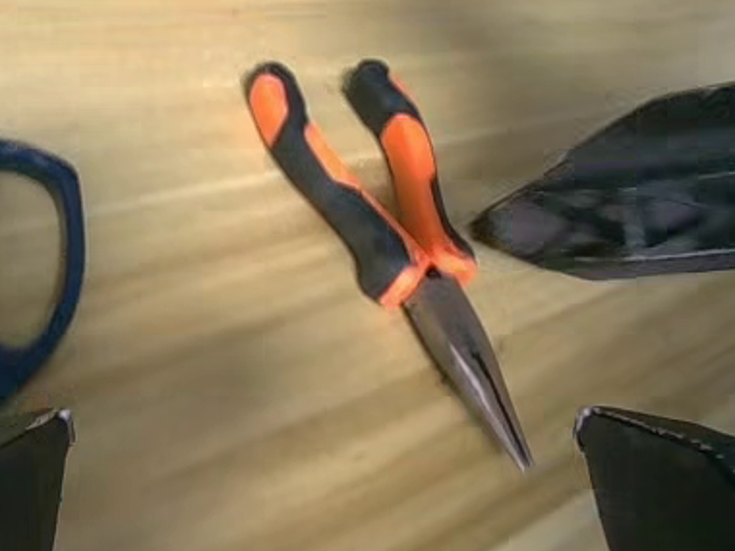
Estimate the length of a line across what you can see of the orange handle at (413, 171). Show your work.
Actual size ≈ 1.5 cm
Edges: (393, 181), (435, 162)
Size in the image = √((435 − 393)² + (181 − 162)²) = 46 px
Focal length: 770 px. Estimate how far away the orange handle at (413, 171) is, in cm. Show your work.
Depth = focal length × actual size / size in the image = 770 × 1.5 / 46 = 25.1 cm
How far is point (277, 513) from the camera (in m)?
0.199
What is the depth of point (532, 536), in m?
0.225
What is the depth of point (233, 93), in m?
0.255
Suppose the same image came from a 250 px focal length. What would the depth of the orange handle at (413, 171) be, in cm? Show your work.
Depth = focal length × actual size / size in the image = 250 × 1.5 / 46 = 8.2 cm
